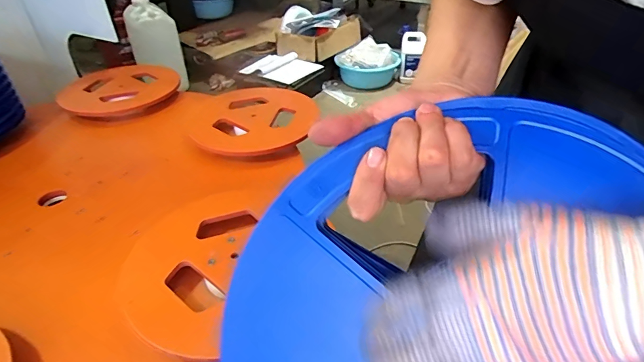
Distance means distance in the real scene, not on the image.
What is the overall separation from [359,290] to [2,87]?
95.5 cm

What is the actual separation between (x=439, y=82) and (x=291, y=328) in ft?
0.68

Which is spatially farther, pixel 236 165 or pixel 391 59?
pixel 391 59

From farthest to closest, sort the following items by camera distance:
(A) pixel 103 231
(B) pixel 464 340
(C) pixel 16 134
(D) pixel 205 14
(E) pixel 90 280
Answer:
(D) pixel 205 14 > (C) pixel 16 134 > (A) pixel 103 231 > (E) pixel 90 280 > (B) pixel 464 340

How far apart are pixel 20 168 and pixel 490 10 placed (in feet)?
2.79

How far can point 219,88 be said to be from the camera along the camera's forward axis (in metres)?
2.19

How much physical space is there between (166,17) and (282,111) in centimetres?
166.8

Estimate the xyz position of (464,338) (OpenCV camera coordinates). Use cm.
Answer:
(8.2, 9.1, 22.4)

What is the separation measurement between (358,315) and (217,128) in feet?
2.07

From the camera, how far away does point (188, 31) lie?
234.6cm

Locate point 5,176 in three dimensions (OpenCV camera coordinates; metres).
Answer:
(-0.604, -0.009, 0.746)

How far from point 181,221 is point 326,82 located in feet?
5.63

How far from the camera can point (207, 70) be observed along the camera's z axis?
7.117 feet

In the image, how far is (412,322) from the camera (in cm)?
23.3

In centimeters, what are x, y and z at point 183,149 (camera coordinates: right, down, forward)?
(-27.2, -6.2, 76.7)

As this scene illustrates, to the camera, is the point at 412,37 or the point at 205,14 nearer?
the point at 412,37

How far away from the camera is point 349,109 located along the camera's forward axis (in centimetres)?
210.2

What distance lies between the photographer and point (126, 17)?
6.963 feet

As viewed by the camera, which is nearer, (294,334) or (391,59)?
(294,334)

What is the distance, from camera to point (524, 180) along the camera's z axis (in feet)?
0.81

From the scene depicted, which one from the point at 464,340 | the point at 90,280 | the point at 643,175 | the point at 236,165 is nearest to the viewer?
the point at 464,340

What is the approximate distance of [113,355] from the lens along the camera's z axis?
0.53 metres

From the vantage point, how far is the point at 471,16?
1.011 ft
